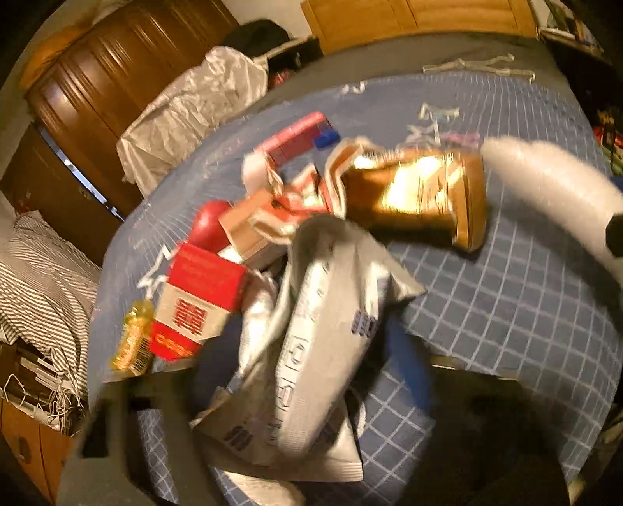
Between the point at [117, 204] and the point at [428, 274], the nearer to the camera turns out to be the point at [428, 274].
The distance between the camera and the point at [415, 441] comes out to 7.2 centimetres.
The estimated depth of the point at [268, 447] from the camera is 6.8 centimetres.
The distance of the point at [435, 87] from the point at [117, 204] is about 210.0 centimetres.
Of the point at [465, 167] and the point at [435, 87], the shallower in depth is the point at [465, 167].
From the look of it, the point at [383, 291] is 9.9 centimetres from the camera.
